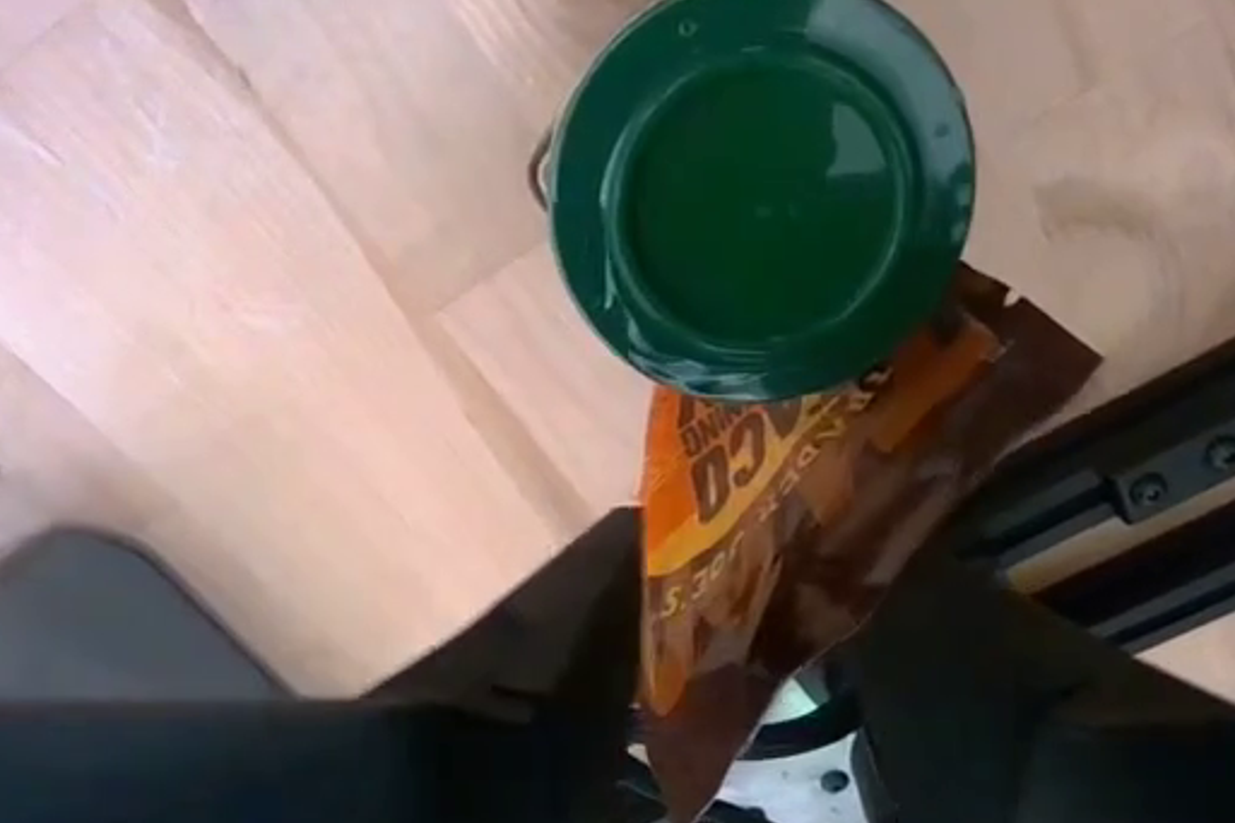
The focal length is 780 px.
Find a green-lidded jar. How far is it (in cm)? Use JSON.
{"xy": [759, 184], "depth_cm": 7.8}
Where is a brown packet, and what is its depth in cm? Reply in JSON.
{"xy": [802, 487], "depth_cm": 9.7}
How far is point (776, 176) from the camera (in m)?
0.078
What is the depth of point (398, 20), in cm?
16.3
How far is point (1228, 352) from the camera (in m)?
0.207
